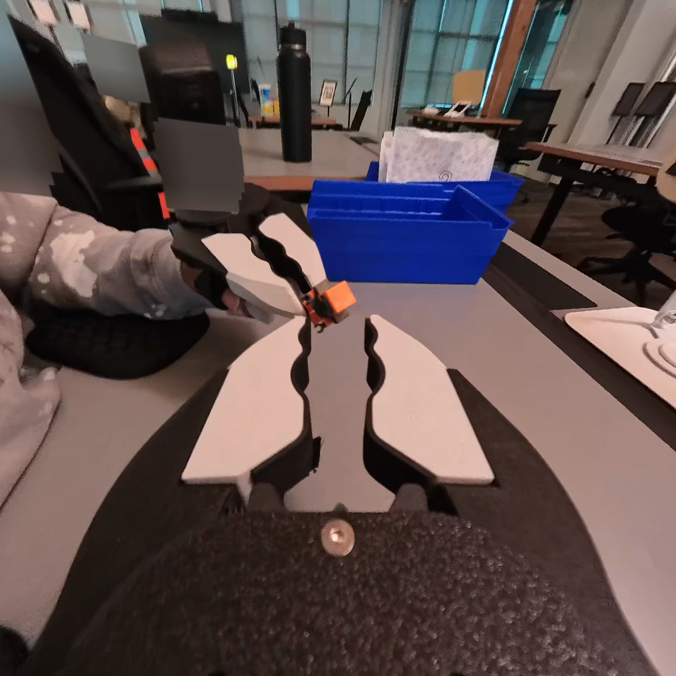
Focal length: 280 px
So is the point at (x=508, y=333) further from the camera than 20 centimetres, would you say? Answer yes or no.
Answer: Yes.
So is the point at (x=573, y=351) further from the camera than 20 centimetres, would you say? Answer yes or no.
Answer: Yes.
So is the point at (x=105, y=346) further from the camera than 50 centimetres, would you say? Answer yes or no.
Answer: No.
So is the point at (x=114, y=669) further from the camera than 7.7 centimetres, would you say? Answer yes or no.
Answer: No.
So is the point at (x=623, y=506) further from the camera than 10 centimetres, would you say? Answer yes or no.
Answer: Yes.
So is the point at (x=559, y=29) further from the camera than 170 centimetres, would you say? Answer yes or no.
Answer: Yes.
